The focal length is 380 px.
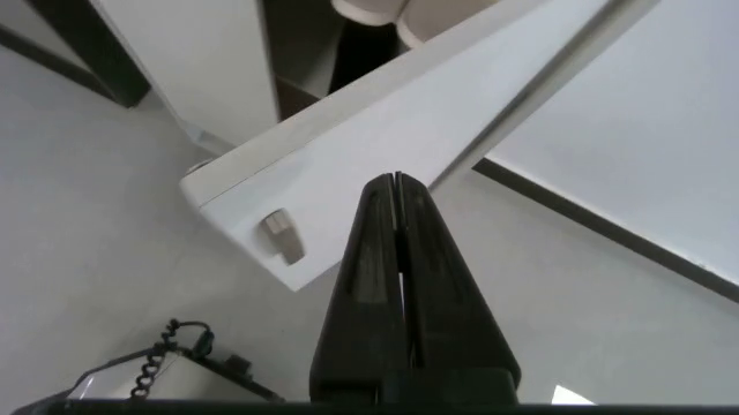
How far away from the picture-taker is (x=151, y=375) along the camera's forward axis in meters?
0.794

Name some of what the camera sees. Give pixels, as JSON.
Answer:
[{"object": "open door", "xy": [381, 126]}, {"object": "door handle", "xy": [280, 234]}]

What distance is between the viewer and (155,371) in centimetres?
80.1

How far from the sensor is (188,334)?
38.94 inches

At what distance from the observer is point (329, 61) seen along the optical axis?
0.681 meters
